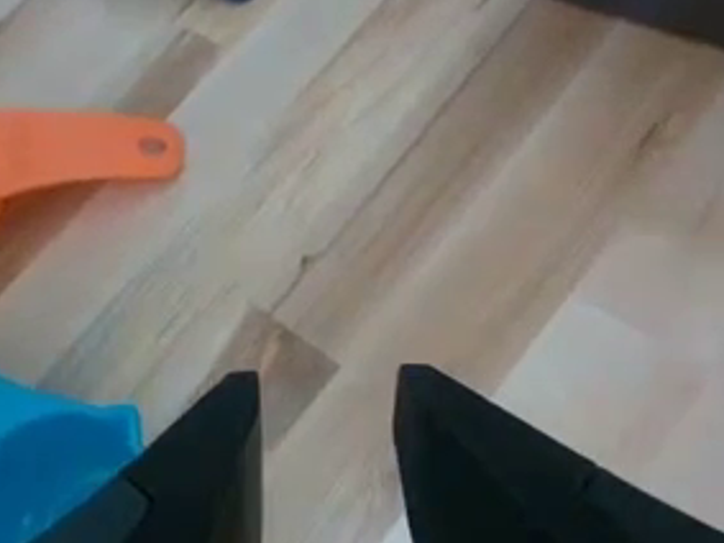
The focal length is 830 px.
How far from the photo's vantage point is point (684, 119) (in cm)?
28.7

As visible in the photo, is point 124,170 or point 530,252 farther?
point 124,170

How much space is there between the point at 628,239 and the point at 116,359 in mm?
174

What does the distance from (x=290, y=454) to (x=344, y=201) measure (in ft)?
0.305

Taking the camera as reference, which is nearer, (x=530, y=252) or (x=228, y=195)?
(x=530, y=252)

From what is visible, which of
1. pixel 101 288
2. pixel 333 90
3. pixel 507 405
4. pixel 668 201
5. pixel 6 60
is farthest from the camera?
pixel 6 60

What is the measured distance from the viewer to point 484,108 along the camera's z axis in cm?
30.5

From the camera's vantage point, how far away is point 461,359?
26.1cm

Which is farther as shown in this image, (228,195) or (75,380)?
(228,195)

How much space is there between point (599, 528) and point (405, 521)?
181 mm

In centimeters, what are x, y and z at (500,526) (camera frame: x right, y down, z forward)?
(1.2, 2.2, 7.5)

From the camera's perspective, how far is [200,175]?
1.042 ft

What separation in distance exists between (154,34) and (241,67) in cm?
5.3

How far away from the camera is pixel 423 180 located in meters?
0.296

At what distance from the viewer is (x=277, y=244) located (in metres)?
0.295

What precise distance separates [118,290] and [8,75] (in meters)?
0.145

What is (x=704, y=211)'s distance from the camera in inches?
10.60

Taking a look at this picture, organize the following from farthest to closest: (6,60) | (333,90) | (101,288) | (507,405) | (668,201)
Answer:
(6,60)
(333,90)
(101,288)
(668,201)
(507,405)

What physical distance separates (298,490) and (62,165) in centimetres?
15.4

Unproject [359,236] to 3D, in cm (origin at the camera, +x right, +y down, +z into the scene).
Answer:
(-0.2, -1.2, 28.9)

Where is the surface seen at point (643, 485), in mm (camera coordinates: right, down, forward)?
(74, 57, 234)

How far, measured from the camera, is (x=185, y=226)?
1.007 feet

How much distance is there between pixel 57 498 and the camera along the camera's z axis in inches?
10.06
